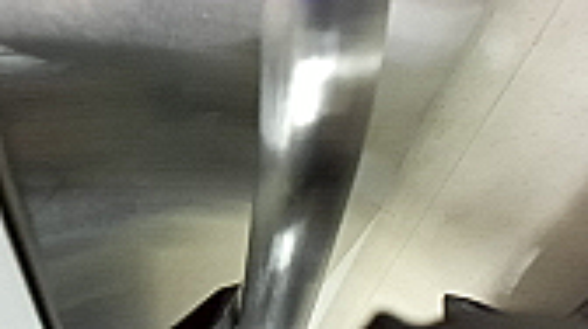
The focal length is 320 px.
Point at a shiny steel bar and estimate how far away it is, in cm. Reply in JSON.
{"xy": [323, 33], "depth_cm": 8.2}
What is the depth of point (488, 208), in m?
0.764
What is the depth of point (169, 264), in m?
0.180
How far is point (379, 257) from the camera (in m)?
0.932
